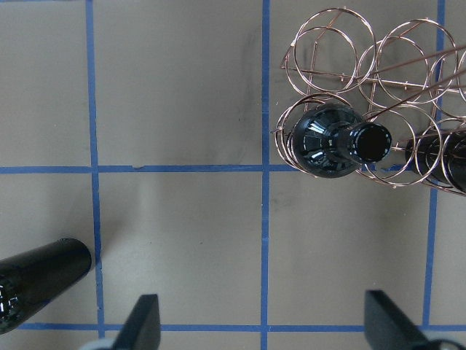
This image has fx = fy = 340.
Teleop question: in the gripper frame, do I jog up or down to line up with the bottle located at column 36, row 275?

down

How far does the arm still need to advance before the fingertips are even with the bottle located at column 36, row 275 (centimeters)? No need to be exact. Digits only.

20

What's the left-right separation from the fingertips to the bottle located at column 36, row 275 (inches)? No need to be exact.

left by 9

